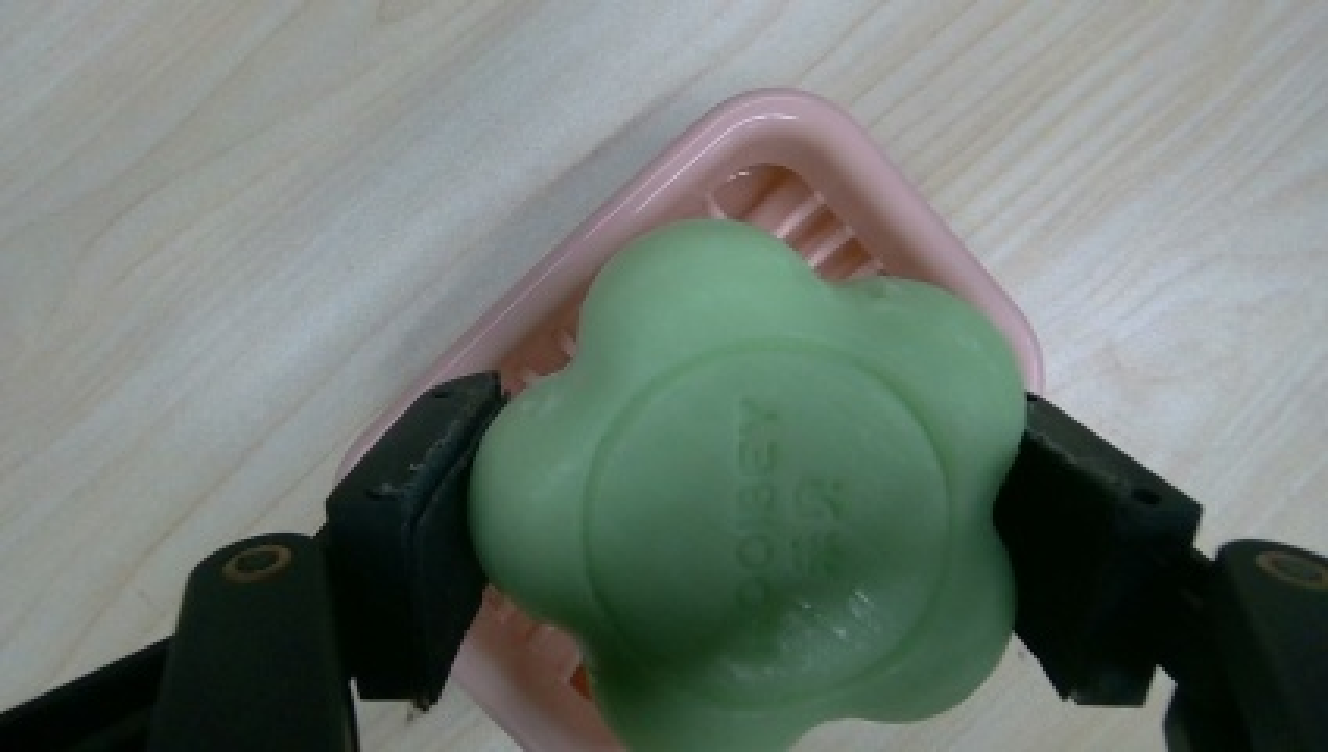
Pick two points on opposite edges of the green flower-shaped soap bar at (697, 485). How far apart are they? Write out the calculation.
Physical span ≈ 5.8 cm
Edge pixels: (474, 485), (997, 485)
Apparent span = 997 − 474 = 523 px
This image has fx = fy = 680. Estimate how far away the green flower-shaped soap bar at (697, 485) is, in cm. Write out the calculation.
Depth = focal length × physical span / apparent span = 680 × 5.8 / 523 = 7.5 cm
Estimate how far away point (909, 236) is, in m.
0.126
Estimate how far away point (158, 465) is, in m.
0.148
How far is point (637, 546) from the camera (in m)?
0.072
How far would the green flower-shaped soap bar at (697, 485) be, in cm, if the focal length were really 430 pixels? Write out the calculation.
Depth = focal length × physical span / apparent span = 430 × 5.8 / 523 = 4.8 cm
